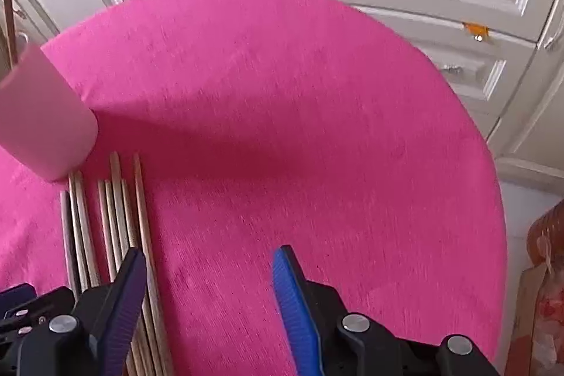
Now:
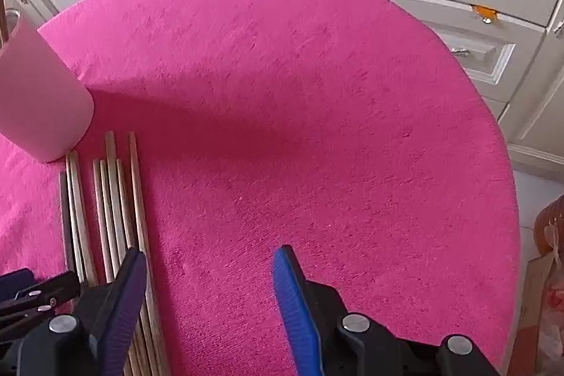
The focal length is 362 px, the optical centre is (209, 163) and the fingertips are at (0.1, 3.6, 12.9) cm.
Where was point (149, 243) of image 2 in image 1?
[154, 258]
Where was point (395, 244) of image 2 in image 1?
[389, 259]
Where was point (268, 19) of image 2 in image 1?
[268, 43]
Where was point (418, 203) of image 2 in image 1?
[412, 220]
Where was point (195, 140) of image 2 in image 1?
[198, 161]
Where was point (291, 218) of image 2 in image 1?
[290, 235]
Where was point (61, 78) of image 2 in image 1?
[67, 99]
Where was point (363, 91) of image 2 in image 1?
[358, 113]
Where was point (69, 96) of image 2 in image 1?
[74, 117]
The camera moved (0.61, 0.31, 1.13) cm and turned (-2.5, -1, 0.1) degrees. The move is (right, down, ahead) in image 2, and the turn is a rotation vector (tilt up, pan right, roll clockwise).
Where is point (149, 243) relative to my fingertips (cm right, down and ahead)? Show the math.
Same point in image 1: (154, 258)
Lens distortion: small
Corrected for the turn = (154, 258) rotated by (2.5, 1, -0.1) degrees = (161, 241)
Disparity in x = 161 − 149 = 12 px
Pixels from centre = 161 − 209 = -48 px
Depth = (focal length × move right − pixels from centre × move ahead) ÷ disparity = (362 × 0.61 − (-48) × 1.13) ÷ 12 = (220.82 − (-54.24)) ÷ 12 = 275.06 ÷ 12 = 22.9 cm
Right of the camera ≈ -3.9 cm
Down from the camera ≈ 5.2 cm
From the fingertips = (right, down, depth) − fingertips = (-3.9, 5.2, 22.9) − (0.1, 3.6, 12.9) = (-4.0, 1.6, 10.0) cm
Would closing now pinch that exact spot? no
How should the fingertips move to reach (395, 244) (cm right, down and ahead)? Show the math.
Same point in image 1: (389, 259)
Lens distortion: too large to triangulate
Depth by eye ≈ 18.1 cm
Right of the camera ≈ 10.4 cm
Down from the camera ≈ 4.5 cm
From the fingertips = (right, down, depth) − fingertips = (10.4, 4.5, 18.1) − (0.1, 3.6, 12.9) = (10.3, 0.9, 5.2) cm
Would closing now pinch that exact spot? no
